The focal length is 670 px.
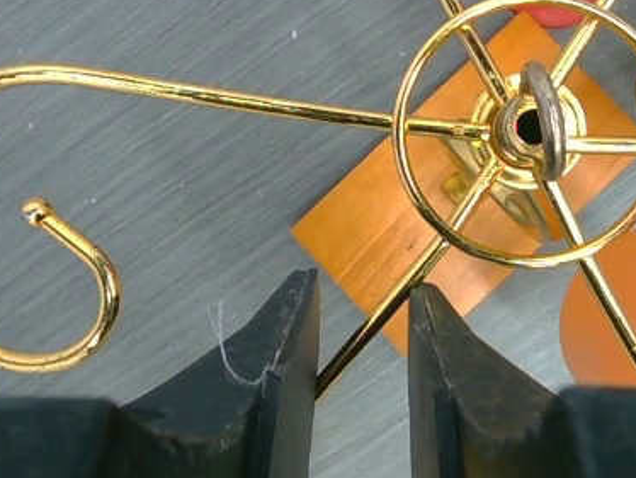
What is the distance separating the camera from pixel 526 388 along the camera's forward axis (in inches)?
3.27

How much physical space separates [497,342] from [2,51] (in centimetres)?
40.8

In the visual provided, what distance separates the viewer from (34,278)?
0.496 metres

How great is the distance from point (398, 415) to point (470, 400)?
398 millimetres

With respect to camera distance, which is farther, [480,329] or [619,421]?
[480,329]

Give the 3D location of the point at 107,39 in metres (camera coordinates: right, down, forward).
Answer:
(-0.149, -0.142, 0.479)

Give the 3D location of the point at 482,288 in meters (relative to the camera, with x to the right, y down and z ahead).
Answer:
(0.107, 0.032, 0.428)

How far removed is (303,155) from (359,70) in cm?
7.0

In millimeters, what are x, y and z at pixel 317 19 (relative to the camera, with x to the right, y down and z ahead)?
(0, -152, 456)

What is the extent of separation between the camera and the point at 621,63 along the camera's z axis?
425 mm

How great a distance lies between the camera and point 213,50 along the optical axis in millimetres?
468

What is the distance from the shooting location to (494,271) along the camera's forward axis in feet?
1.399

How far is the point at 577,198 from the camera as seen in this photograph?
1.366ft

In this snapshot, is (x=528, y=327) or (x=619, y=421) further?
(x=528, y=327)

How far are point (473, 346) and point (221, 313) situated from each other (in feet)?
1.275

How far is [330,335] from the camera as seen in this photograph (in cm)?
46.6

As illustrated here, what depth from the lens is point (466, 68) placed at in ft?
1.412

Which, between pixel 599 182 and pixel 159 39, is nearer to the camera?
pixel 599 182

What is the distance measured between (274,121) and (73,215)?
16.0 centimetres

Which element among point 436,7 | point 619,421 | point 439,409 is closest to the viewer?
point 619,421

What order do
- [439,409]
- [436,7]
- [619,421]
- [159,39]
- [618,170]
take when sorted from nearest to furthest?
1. [619,421]
2. [439,409]
3. [618,170]
4. [436,7]
5. [159,39]

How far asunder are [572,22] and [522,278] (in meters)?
0.174

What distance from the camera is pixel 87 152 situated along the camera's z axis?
0.486m
